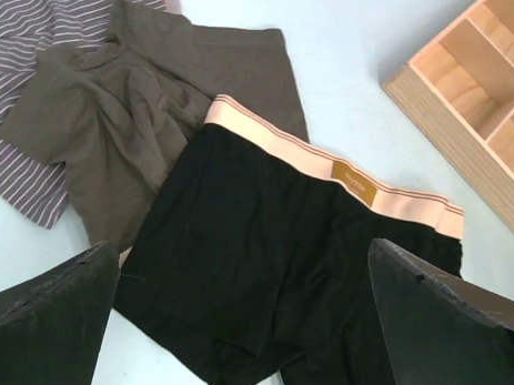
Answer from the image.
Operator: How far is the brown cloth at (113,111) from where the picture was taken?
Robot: 36.7 cm
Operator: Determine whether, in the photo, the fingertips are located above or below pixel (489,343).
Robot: above
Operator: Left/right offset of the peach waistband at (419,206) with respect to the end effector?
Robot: 17.5 cm to the right
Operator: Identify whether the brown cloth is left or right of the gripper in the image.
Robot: left
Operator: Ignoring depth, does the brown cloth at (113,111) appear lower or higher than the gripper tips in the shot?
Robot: higher
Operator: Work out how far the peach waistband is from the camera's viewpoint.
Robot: 42.6 cm
